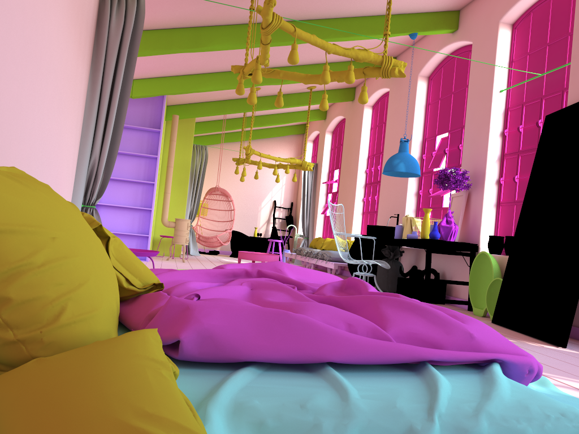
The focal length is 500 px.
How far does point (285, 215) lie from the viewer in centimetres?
1501

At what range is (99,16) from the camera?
441cm

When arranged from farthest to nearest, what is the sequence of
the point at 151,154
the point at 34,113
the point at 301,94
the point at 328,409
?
the point at 301,94 → the point at 151,154 → the point at 34,113 → the point at 328,409

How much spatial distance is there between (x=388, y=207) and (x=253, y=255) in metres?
3.04

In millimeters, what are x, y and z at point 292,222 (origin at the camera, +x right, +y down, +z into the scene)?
(92, -12, 14820)

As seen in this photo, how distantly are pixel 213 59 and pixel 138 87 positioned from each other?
1370 millimetres

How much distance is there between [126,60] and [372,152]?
6.63 meters

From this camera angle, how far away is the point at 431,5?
6763 millimetres

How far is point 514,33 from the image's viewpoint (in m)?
6.21

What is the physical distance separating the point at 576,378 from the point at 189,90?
6.96 m

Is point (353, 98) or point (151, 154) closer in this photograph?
point (151, 154)

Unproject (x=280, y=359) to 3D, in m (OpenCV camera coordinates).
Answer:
(-0.03, 0.43, 1.58)

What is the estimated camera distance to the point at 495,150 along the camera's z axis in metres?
6.18

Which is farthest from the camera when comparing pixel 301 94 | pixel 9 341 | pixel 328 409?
pixel 301 94

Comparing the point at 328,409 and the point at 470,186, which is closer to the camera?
the point at 328,409

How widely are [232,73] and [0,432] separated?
794cm

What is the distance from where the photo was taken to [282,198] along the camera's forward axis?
590 inches

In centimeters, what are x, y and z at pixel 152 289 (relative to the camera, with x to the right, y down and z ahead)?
(-60, 29, 220)

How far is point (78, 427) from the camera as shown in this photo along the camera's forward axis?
3.10 ft

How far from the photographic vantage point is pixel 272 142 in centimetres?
1493

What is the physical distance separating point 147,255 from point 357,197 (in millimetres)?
7313

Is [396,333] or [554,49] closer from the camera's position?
[396,333]

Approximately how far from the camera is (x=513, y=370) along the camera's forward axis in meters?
2.05
